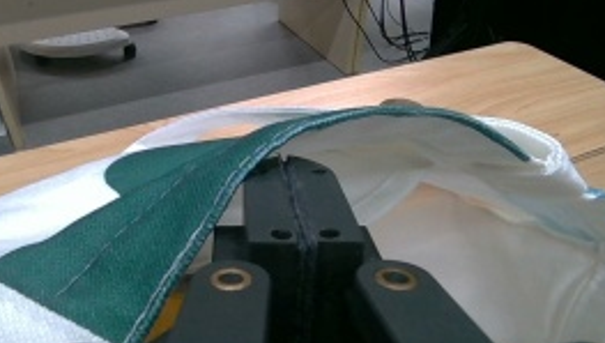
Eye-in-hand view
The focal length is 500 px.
<question>Is the surface at 129,51 less than 0.76 m from the camera?</question>
<answer>No.</answer>
<question>Is the surface at 60,26 less than 0.8 m from the camera?</question>
<answer>No.</answer>
<question>Is the surface at 60,286 less than 0.046 m from the camera?</question>
<answer>No.</answer>
